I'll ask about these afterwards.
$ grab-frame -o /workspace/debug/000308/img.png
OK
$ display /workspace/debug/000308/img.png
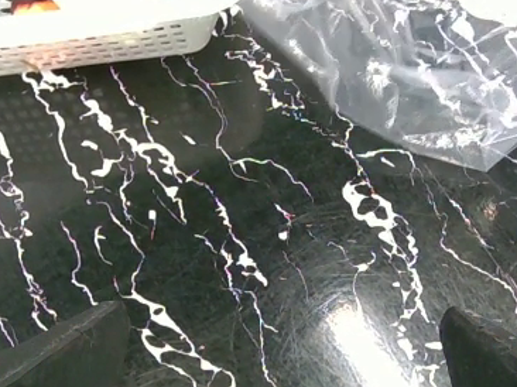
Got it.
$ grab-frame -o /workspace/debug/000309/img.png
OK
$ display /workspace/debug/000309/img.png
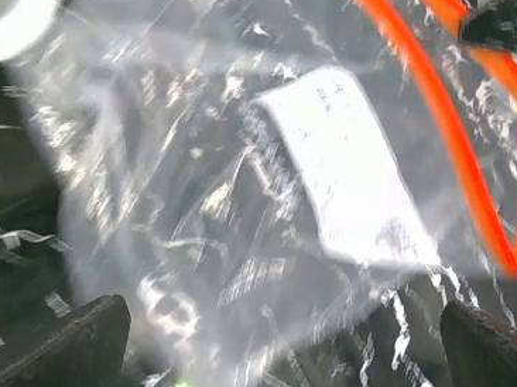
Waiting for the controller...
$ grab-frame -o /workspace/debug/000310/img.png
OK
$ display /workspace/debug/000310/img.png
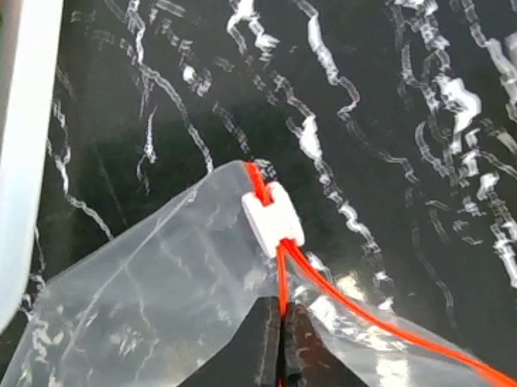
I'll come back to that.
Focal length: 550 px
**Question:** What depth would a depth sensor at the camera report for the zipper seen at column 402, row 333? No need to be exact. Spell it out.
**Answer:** Thirty-four centimetres

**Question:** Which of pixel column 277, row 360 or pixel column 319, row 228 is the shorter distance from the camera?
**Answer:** Pixel column 277, row 360

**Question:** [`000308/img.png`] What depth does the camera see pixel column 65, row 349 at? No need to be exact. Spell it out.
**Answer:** Eleven centimetres

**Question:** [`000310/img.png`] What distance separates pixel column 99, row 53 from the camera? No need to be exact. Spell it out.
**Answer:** Thirty-three centimetres

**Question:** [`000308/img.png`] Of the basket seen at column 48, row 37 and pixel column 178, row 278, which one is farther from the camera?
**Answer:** Pixel column 178, row 278

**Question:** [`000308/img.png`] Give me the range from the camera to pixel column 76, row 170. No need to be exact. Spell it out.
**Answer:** Thirty-nine centimetres

